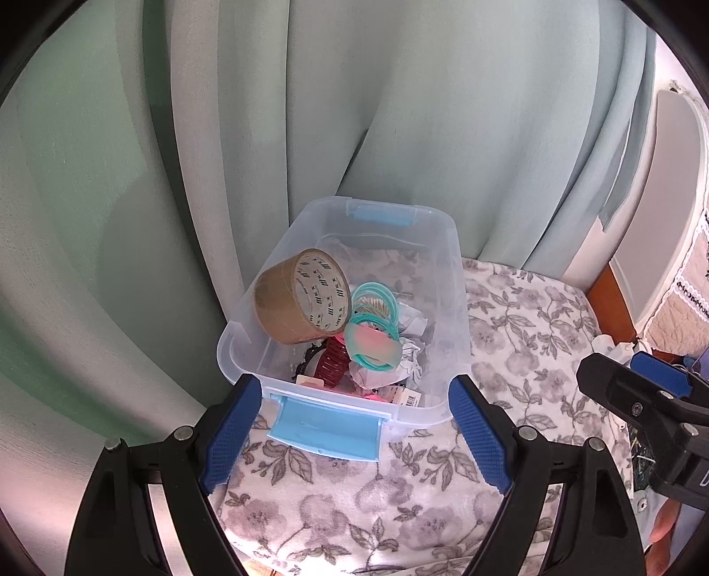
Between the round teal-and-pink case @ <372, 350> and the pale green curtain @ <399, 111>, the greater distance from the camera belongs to the pale green curtain.
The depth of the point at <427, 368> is twenty-eight centimetres.
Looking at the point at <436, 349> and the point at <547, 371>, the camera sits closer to the point at <436, 349>.
